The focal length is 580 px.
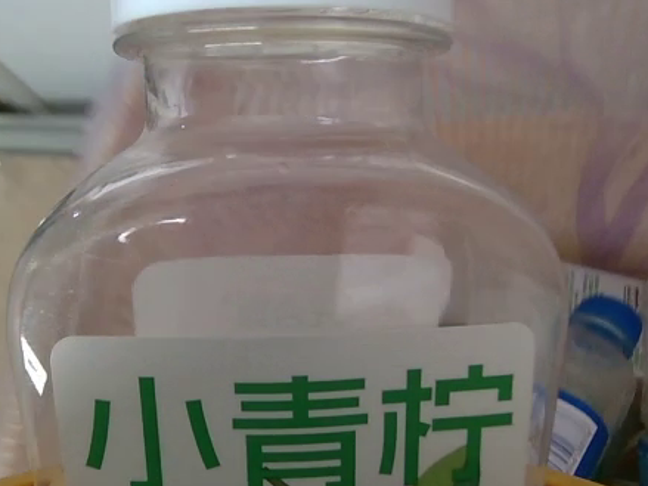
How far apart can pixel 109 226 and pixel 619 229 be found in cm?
27.6

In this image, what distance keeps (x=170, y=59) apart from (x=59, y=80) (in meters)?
0.656

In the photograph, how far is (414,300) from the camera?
0.199 ft

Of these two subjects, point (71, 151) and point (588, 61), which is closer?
point (588, 61)

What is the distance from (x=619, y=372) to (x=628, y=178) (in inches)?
3.14

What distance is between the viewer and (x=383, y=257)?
0.061 metres

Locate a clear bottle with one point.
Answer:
[290,370]

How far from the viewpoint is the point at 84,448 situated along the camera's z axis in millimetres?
59

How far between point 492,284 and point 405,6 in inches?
1.35

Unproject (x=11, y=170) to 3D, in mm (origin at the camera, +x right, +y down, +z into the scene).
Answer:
(-317, -73, 574)

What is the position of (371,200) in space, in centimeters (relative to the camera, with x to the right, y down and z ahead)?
(0.5, -0.5, 6.3)

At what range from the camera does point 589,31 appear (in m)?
0.183

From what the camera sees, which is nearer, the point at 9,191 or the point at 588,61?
the point at 588,61

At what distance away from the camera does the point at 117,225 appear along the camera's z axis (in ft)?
0.202

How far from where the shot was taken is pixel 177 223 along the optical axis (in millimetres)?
61

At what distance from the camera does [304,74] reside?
7.1 cm

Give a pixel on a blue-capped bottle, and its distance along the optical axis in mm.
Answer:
[595,355], 241 mm

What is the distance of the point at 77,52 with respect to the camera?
1.923ft

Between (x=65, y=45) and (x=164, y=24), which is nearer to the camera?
(x=164, y=24)
